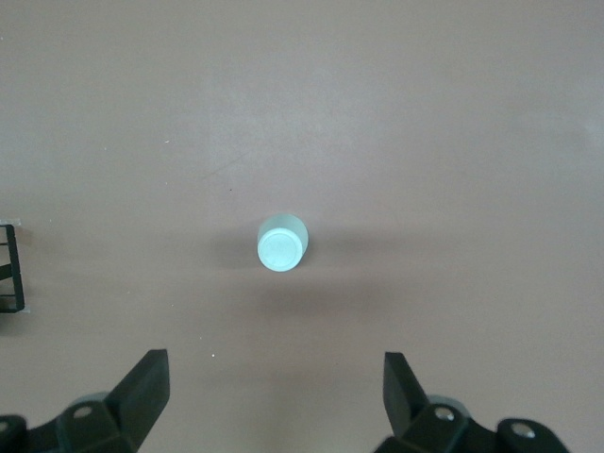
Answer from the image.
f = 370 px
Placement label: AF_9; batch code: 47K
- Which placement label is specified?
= AF_9
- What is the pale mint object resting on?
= The pale mint object is resting on a plain greyish-beige surface.
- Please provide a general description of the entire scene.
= A small, pale mint, rounded object stands on a plain greyish-beige surface. Two black gripper fingers extend into view from the bottom corners, and part of a black frame-like object is visible at the left edge.
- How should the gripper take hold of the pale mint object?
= Gently, by its opposite sides.
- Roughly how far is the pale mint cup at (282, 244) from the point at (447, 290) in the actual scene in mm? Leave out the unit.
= 274
